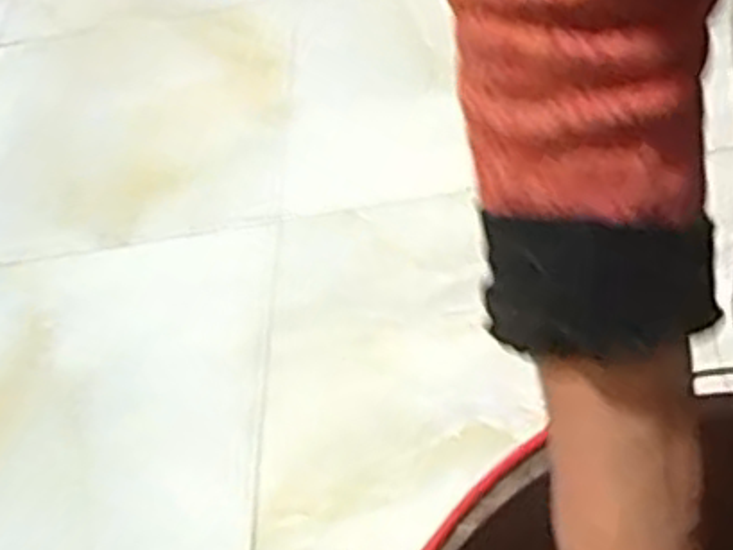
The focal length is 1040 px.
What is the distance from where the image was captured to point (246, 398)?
2.311 feet

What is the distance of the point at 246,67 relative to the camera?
97.2 centimetres

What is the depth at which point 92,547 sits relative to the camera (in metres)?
0.655

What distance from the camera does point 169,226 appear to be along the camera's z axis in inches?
32.67

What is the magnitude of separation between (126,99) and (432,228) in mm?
346

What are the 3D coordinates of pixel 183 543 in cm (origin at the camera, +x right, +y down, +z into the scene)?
(-10.6, 16.0, 64.3)

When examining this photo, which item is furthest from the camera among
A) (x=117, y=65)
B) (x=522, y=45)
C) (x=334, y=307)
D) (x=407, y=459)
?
(x=117, y=65)

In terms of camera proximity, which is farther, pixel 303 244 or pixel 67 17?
pixel 67 17

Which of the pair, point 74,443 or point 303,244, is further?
point 303,244

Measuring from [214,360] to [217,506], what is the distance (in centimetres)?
11.4

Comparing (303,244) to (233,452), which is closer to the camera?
(233,452)

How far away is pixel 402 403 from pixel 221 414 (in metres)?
0.118

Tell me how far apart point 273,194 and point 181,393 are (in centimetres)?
18.5

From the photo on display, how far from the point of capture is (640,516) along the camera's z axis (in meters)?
0.297

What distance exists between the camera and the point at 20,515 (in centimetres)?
68.2

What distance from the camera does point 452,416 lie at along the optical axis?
0.670m

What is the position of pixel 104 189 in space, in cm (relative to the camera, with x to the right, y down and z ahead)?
(-20.7, -6.9, 88.2)

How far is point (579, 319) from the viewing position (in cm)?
29.1

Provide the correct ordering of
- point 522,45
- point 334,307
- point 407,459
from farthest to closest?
point 334,307 > point 407,459 > point 522,45

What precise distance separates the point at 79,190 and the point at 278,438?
324 millimetres

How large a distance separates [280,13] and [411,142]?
24.9cm

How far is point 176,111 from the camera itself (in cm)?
94.4

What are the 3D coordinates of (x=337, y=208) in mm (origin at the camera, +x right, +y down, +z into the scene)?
(-19, -51, 815)
